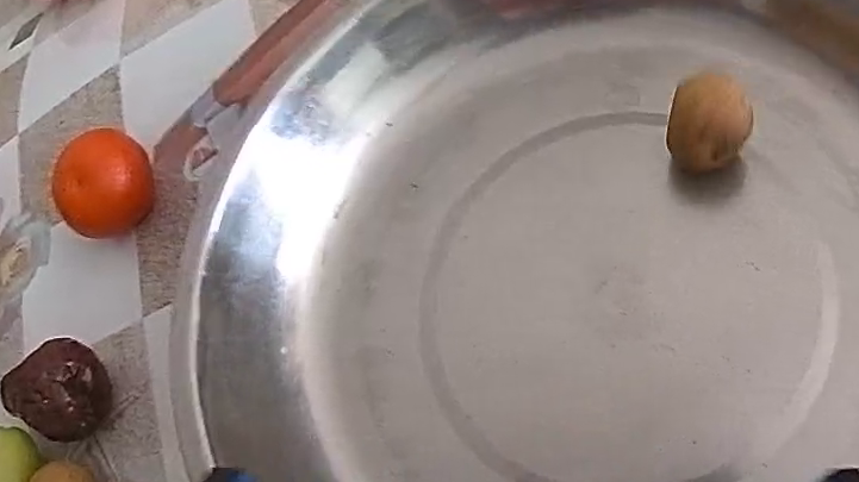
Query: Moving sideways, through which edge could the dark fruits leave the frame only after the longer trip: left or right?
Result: Right
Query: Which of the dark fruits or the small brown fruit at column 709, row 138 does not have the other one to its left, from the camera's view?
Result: The dark fruits
